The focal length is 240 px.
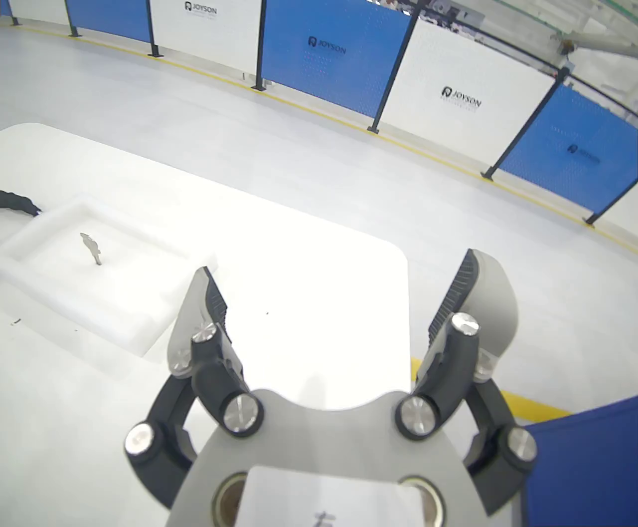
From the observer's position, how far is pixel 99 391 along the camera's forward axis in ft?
0.763

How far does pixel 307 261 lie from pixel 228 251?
0.441 feet

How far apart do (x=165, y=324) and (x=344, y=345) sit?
9.33 inches

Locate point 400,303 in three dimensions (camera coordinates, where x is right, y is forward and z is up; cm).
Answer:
(13.0, 41.4, -8.4)

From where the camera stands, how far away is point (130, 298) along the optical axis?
289mm

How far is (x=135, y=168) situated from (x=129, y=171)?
13mm

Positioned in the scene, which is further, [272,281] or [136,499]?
[272,281]

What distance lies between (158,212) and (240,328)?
0.261 metres

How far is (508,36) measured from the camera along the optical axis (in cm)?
195.1

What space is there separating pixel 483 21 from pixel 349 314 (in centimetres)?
296.5

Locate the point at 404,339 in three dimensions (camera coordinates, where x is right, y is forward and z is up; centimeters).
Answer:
(12.3, 37.1, -13.1)

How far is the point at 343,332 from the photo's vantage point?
1.162 ft

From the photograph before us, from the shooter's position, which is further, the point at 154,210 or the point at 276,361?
the point at 154,210

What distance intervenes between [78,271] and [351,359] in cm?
38.8

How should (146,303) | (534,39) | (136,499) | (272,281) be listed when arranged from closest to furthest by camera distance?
(136,499)
(146,303)
(272,281)
(534,39)

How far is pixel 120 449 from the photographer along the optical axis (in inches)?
8.15

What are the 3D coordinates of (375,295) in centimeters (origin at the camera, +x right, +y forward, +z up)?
(8.7, 41.1, -7.0)

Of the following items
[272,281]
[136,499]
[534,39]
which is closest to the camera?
[136,499]

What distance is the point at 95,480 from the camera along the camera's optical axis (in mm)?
185

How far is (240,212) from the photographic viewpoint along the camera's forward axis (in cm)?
45.4

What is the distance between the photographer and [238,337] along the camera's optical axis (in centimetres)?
31.0

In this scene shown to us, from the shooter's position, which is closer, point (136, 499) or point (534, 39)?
point (136, 499)

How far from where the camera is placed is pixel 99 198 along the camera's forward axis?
387mm
